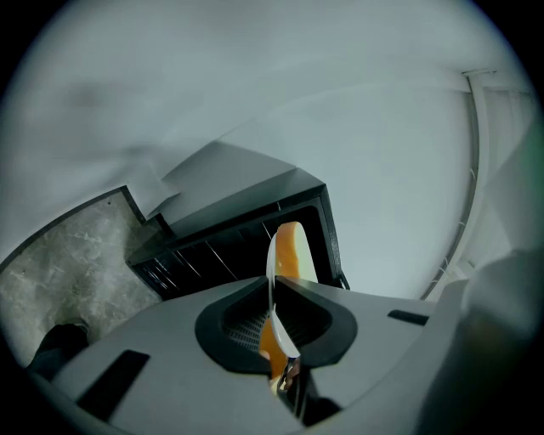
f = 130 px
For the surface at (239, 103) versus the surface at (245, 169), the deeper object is the surface at (245, 169).
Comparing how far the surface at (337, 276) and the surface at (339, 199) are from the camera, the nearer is the surface at (337, 276).
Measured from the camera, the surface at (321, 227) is 11.5 inches away.
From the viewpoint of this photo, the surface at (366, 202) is 23.2 inches away.
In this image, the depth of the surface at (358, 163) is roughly 19.9 inches.
